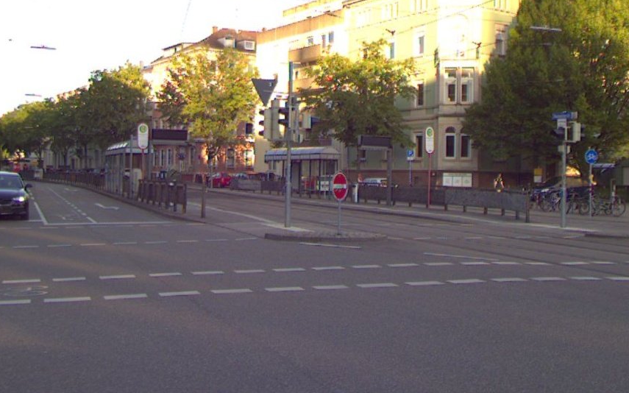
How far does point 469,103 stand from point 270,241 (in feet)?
119

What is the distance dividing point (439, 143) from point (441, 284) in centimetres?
4510

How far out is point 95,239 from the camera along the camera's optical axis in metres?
14.7

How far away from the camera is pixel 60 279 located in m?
9.82

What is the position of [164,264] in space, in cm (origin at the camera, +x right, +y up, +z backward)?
(-234, -101, -1117)

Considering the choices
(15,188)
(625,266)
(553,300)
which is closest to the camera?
(553,300)

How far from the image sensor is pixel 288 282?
31.8 feet

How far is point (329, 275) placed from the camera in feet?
33.7

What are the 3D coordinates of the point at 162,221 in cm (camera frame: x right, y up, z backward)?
(-408, -66, -1909)

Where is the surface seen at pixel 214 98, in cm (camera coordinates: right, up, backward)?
(-1050, 979, -7481)

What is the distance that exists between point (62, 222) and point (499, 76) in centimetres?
3375

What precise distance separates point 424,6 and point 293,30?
58.1 ft

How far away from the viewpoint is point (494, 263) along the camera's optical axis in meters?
11.9

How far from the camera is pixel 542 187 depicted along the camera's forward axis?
38.4 m

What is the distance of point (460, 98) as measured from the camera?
5359 centimetres

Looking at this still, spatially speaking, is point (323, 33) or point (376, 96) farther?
point (323, 33)

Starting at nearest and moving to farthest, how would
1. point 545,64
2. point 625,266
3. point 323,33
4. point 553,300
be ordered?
point 553,300 < point 625,266 < point 545,64 < point 323,33

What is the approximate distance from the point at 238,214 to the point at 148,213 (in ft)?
9.35

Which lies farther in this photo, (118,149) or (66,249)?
(118,149)

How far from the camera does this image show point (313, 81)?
65.9m

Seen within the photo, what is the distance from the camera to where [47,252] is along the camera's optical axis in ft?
41.8

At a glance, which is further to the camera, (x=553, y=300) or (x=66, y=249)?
(x=66, y=249)

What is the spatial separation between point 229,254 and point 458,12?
46270 millimetres
